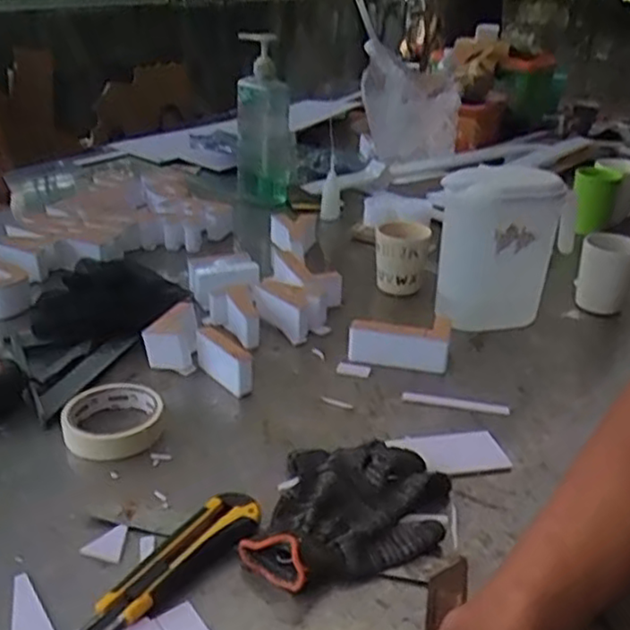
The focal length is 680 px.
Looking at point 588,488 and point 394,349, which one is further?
point 394,349

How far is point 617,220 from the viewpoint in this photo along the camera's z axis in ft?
3.993

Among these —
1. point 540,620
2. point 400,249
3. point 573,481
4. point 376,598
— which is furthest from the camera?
point 400,249

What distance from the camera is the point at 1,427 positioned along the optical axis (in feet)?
2.143

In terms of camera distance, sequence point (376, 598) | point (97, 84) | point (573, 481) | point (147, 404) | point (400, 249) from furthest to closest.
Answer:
1. point (97, 84)
2. point (400, 249)
3. point (147, 404)
4. point (376, 598)
5. point (573, 481)

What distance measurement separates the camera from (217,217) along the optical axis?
110.3 centimetres

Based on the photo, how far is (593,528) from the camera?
0.378 metres

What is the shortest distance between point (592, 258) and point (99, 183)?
0.812 metres

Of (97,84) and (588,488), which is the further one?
(97,84)

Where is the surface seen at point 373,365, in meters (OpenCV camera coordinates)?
(0.066, 0.057, 0.768)

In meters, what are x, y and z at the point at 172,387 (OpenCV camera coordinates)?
(-0.151, 0.077, 0.723)

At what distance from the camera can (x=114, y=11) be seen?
2.594 metres

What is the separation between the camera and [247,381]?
701 mm

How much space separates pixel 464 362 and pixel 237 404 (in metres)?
0.269

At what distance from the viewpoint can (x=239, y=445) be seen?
0.638m

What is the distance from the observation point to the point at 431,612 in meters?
0.470

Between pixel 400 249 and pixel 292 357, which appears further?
pixel 400 249

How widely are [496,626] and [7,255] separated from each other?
32.42 inches

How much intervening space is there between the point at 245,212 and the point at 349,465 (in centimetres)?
77.3

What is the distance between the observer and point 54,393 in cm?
69.7

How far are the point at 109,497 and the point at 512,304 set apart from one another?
1.709ft

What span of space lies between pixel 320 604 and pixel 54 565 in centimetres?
20.0

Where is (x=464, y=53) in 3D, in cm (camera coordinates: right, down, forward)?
(37.8, -66.0, 172.8)
